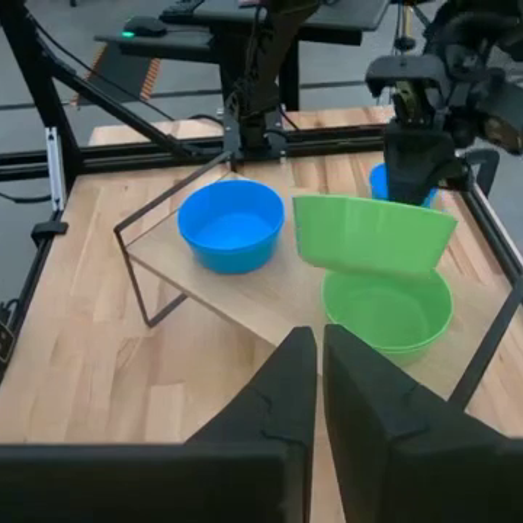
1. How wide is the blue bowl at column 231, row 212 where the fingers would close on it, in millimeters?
approx. 116 mm
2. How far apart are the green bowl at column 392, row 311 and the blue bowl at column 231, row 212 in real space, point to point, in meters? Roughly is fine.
approx. 0.24 m
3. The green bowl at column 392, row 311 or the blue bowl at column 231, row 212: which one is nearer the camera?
the green bowl
